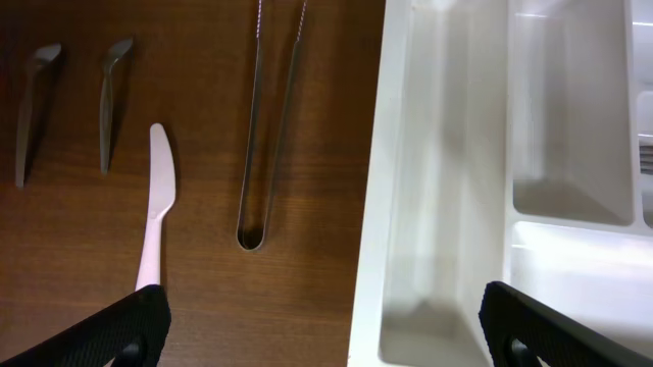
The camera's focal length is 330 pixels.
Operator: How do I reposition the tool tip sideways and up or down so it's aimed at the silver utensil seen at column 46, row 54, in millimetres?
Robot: You'd go 257 mm to the left and 47 mm up.
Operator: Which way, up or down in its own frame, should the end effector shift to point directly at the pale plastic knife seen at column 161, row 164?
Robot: For pointing at the pale plastic knife seen at column 161, row 164, the required vertical shift in the end effector's frame is down.
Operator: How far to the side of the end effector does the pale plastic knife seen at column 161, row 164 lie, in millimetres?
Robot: It comes to 139 mm to the left.
